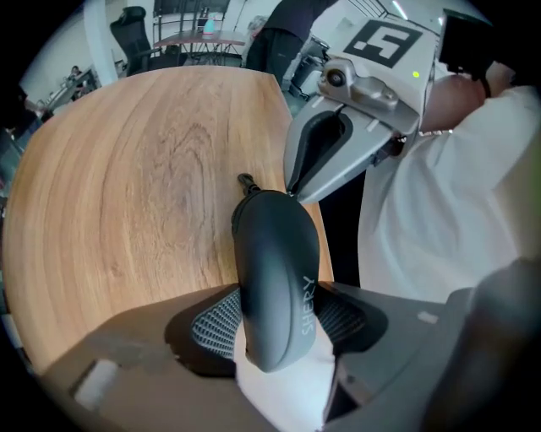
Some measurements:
Tell me which of the spot at (211, 249) and the spot at (255, 327) is more distant from the lens.
[A] the spot at (211, 249) [B] the spot at (255, 327)
=> [A] the spot at (211, 249)
Measure how far the spot at (255, 327) and the spot at (307, 167) are from each other.
[A] 0.064 meters [B] 0.290 meters [C] 0.616 meters [D] 0.137 meters
=> [D] 0.137 meters
Is the spot at (263, 225) nearer the camera than the spot at (318, 223), or is it the reverse?
[A] the spot at (318, 223) [B] the spot at (263, 225)
=> [B] the spot at (263, 225)
Where along the depth axis is the spot at (232, 318), counting from the camera?
[A] 0.034 meters [B] 0.049 meters [C] 0.071 meters [D] 0.023 meters
=> [C] 0.071 meters
camera to the spot at (265, 140) distance pls
[A] 0.375 meters [B] 0.183 meters [C] 1.572 meters [D] 0.767 meters
=> [B] 0.183 meters
Estimate the distance between the camera and the spot at (307, 167).
[A] 0.417 meters [B] 0.059 meters [C] 0.218 meters [D] 0.114 meters
=> [D] 0.114 meters
I want to know how far the spot at (211, 249) is from the spot at (265, 140).
[A] 0.691 meters [B] 0.436 meters [C] 0.174 meters [D] 0.276 meters
=> [C] 0.174 meters
Tell me how far it is between the spot at (318, 223) and the spot at (263, 225).
[A] 0.125 meters [B] 0.078 meters
=> [A] 0.125 meters
